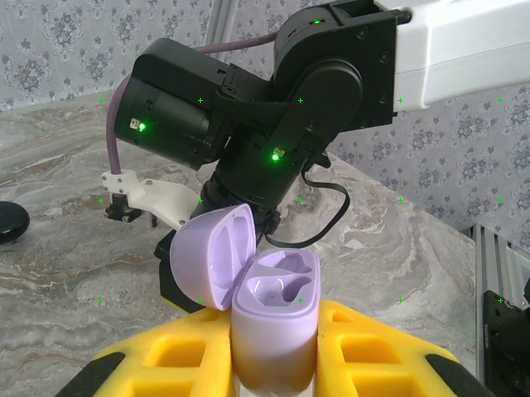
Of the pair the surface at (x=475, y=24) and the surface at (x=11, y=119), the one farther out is the surface at (x=11, y=119).
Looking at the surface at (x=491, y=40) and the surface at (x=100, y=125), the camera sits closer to the surface at (x=491, y=40).
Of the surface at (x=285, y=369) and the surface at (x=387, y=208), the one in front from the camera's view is the surface at (x=285, y=369).
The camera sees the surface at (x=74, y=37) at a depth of 51.4 cm.
